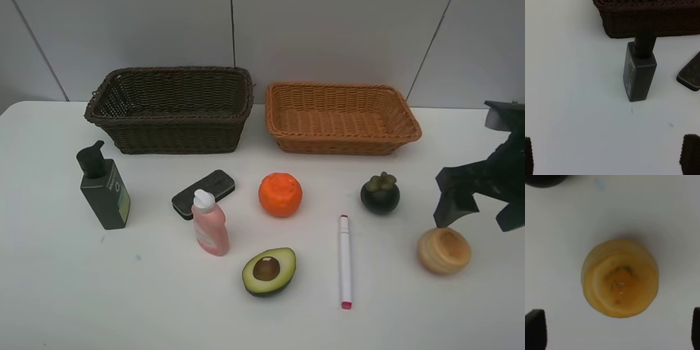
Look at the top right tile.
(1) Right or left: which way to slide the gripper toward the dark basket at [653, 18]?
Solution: right
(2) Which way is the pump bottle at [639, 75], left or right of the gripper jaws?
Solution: right
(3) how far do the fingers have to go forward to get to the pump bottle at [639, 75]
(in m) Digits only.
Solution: 0.227
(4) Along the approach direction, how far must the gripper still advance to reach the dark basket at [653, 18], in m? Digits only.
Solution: 0.381
